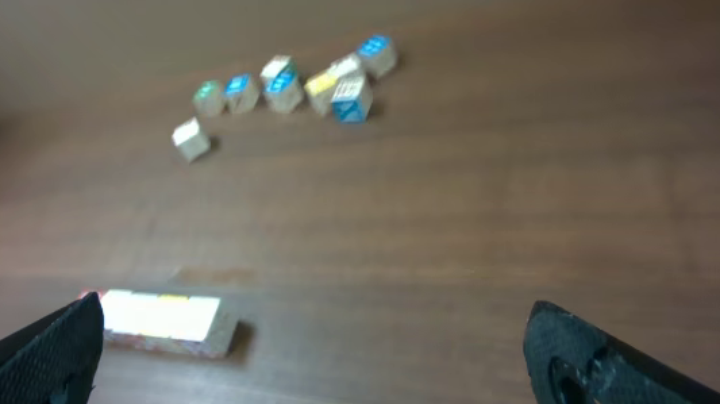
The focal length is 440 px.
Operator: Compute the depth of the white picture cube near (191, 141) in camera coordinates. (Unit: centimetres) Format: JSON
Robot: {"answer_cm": 50.9}
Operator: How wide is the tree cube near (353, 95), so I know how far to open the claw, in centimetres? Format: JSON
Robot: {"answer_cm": 4.3}
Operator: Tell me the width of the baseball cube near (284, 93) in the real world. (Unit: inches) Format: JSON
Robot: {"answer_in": 1.8}
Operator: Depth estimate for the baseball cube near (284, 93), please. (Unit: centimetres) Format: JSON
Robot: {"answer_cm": 50.7}
